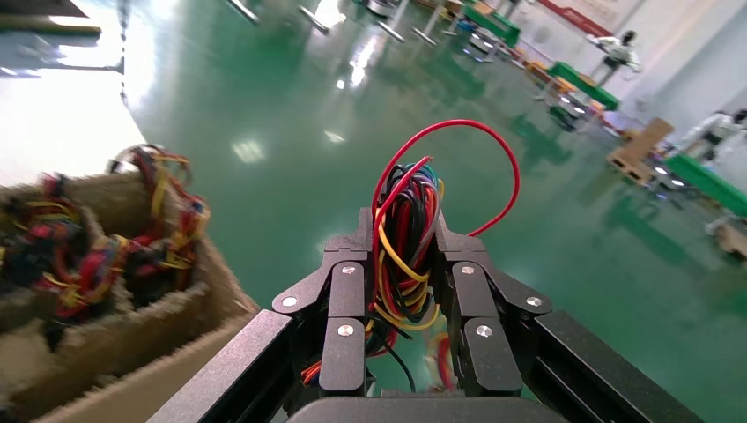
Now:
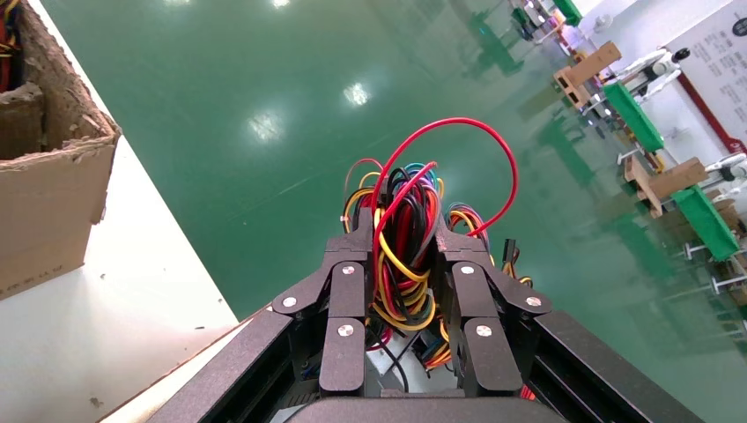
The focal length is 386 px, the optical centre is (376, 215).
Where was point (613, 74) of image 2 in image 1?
[671, 146]
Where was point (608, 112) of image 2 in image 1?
[678, 183]
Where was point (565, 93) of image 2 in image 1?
[624, 173]
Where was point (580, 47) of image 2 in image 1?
[627, 127]
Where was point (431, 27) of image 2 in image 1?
[474, 140]
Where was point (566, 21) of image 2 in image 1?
[605, 108]
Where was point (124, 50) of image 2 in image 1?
[222, 211]
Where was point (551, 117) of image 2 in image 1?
[614, 198]
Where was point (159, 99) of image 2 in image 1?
[250, 246]
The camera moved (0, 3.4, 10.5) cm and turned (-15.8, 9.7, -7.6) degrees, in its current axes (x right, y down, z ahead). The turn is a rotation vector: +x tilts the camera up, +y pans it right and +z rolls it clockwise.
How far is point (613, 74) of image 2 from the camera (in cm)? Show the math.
Match in image 1: (671, 146)
Lens distortion: small
With the camera's turn undone = (671, 146) rotated by (15.8, -9.7, 7.6) degrees = (608, 78)
Disparity in x = 608 - 613 = -5 px, too small to triangulate
Estimated depth: about 552.5 cm
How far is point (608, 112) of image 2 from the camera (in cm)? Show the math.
Match in image 1: (678, 183)
Lens distortion: small
With the camera's turn undone = (678, 183) rotated by (15.8, -9.7, 7.6) degrees = (603, 115)
Disparity in x = 603 - 608 = -5 px, too small to triangulate
Estimated depth: about 569.6 cm
